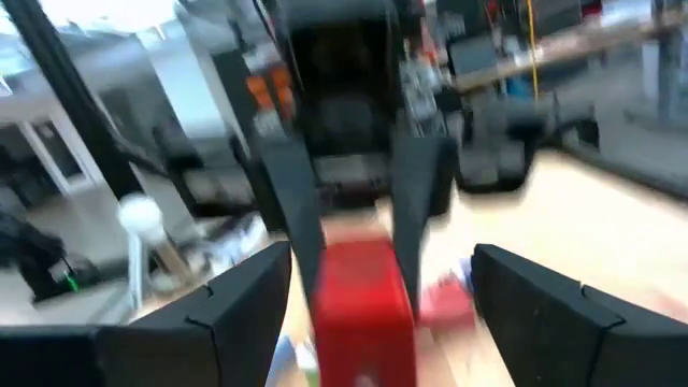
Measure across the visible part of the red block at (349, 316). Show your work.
Actual span ≈ 2.6 cm
Opposite edges: (313, 320), (411, 311)
Span in pixels = √((411 - 313)² + (320 - 311)²) = 98 px
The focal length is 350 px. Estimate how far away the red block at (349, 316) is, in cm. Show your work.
Distance from the camera = focal length · actual span / span in pixels = 350 · 2.6 / 98 = 9.3 cm
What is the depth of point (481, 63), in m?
2.062
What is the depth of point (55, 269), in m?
0.659
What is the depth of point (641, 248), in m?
0.336
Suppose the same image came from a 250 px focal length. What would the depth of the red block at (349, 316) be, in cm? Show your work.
Distance from the camera = focal length · actual span / span in pixels = 250 · 2.6 / 98 = 6.6 cm
